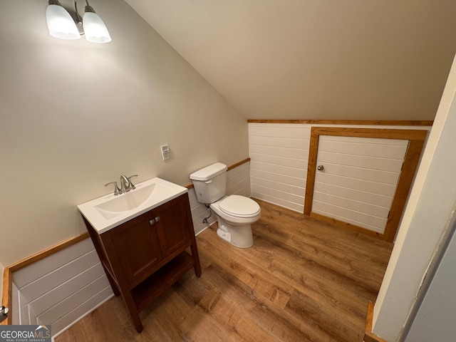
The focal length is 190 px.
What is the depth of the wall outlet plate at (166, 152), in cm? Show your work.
Edges: (164, 144), (167, 160)
True span ≈ 13.7 cm
Span in pixels = √((167 − 164)² + (160 − 144)²) = 16 px
Depth = focal length × true span / span in pixels = 190 × 13.7 / 16 = 162.7 cm
